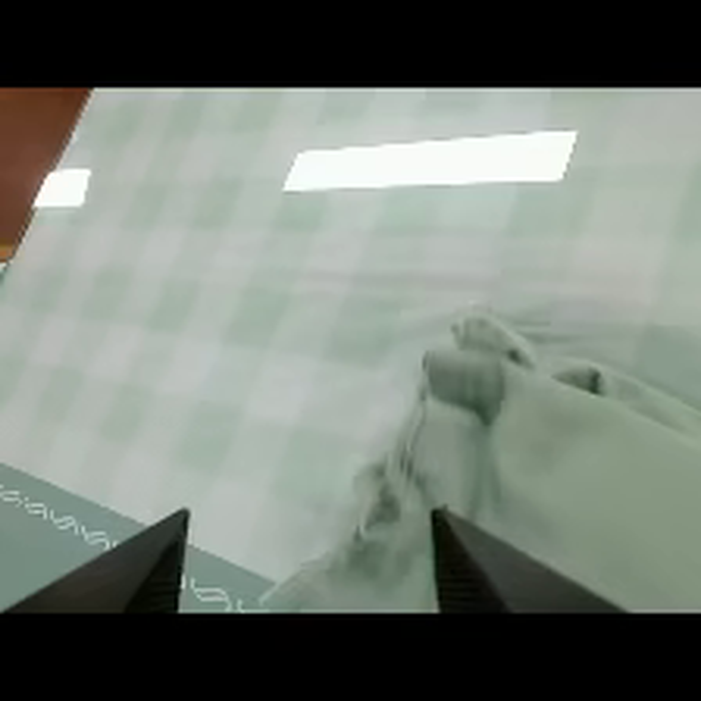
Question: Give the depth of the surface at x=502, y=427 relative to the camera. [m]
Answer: approximately 0.307 m

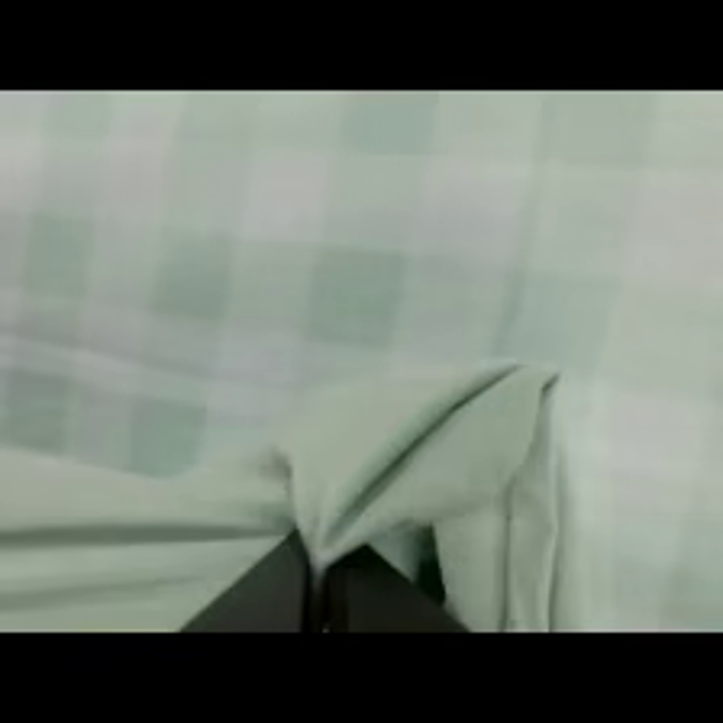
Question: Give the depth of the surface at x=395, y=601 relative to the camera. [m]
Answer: approximately 0.144 m

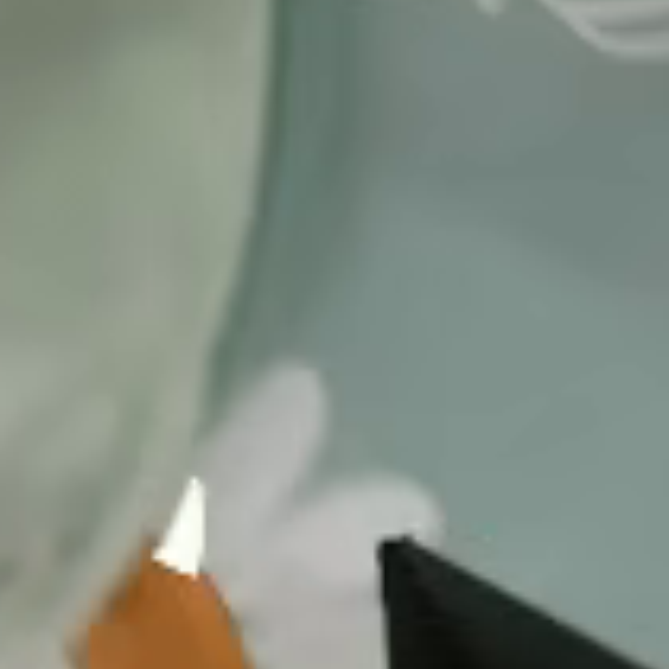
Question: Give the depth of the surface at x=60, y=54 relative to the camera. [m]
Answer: approximately 0.207 m

